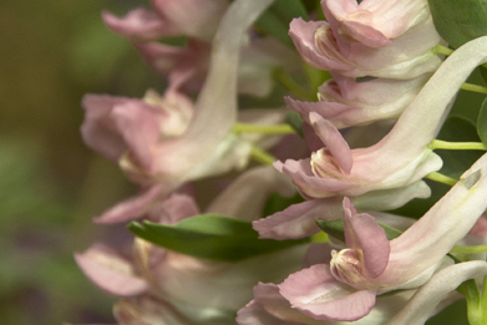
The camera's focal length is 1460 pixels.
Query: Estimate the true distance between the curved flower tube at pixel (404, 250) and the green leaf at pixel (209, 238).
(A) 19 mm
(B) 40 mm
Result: (A)
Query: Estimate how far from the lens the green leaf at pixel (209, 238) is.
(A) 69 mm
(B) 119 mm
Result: (B)
